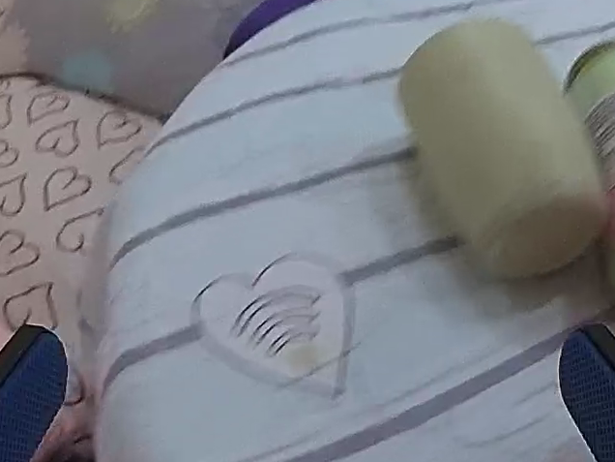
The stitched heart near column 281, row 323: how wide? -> 6.5 centimetres.
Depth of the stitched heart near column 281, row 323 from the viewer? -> 23.2 centimetres.
